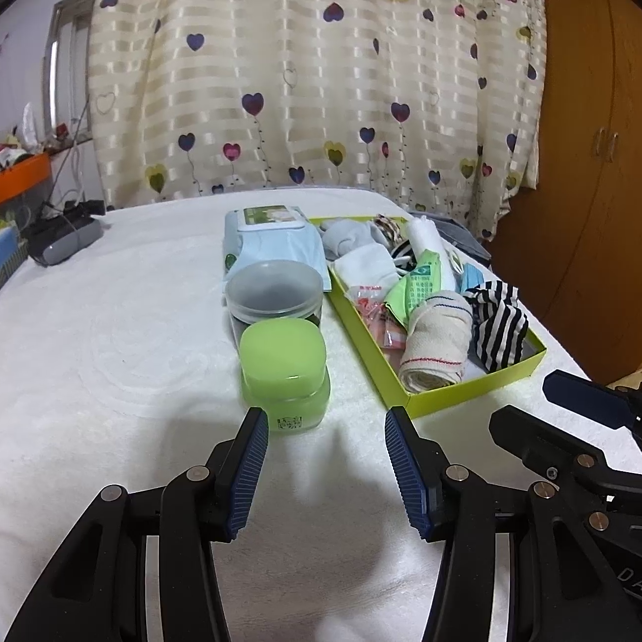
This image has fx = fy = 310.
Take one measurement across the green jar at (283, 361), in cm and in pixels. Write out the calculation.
Actual span ≈ 7.1 cm
Edges: (280, 317), (289, 434)
Apparent span = √((289 − 280)² + (434 − 317)²) = 117 px
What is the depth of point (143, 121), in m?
0.47
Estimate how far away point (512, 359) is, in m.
0.20
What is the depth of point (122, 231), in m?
0.42
